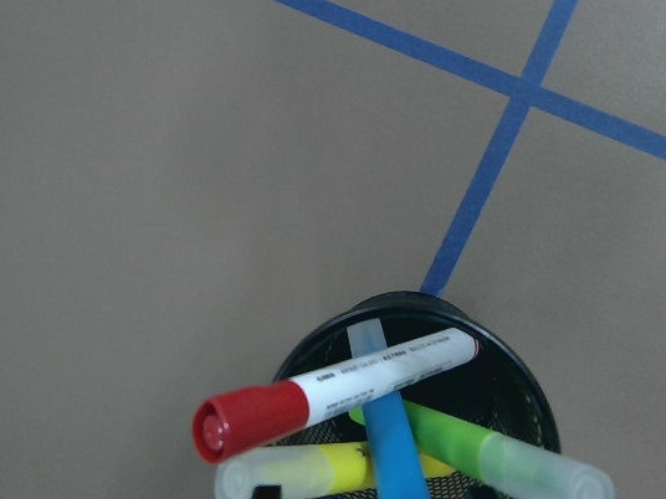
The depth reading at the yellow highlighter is 6.3 inches.
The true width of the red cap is 0.6 inches.
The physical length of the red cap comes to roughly 1.2 inches.
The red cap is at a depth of 5.3 inches.
